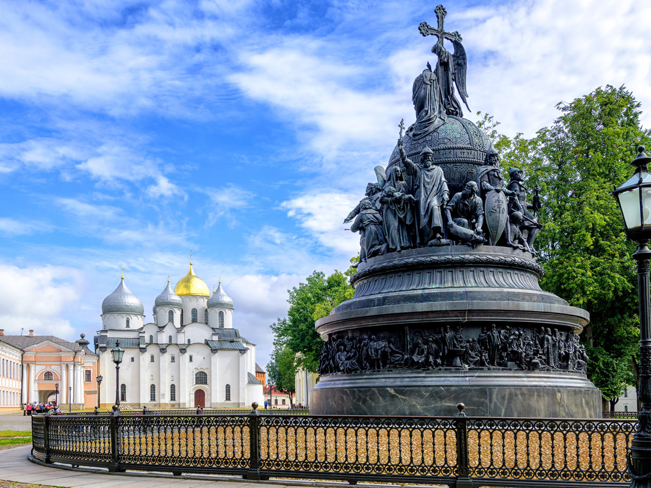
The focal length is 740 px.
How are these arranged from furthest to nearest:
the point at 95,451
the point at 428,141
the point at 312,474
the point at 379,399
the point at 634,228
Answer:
the point at 428,141, the point at 379,399, the point at 95,451, the point at 312,474, the point at 634,228

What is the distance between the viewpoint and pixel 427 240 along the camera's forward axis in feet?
57.4

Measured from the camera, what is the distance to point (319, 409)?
1759 centimetres

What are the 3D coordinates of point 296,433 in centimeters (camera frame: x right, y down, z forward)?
(-42, 274, 1065)

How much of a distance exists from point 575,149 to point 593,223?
4224 millimetres

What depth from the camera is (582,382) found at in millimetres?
16767

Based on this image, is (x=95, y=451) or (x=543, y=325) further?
(x=543, y=325)

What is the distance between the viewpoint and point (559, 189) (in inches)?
1189

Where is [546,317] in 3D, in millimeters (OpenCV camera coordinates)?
(4762, 1588, 16166)

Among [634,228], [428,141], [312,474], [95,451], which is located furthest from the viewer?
[428,141]

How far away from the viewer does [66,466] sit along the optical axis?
1290 cm

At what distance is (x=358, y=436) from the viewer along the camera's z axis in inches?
468

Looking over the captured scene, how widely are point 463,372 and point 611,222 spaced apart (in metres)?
15.8

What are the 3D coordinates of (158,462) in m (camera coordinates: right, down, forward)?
(-2.60, 3.39, 11.35)

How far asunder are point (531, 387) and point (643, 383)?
313 inches

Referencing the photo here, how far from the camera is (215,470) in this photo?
10.8 m

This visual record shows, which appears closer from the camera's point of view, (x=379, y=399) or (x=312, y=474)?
(x=312, y=474)

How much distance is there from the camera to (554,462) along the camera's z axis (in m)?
9.33

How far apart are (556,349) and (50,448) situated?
34.9 ft

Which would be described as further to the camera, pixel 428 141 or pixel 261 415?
pixel 428 141

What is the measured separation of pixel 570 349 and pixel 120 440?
1009cm

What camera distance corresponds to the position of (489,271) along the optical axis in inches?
666

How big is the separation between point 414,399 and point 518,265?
437cm
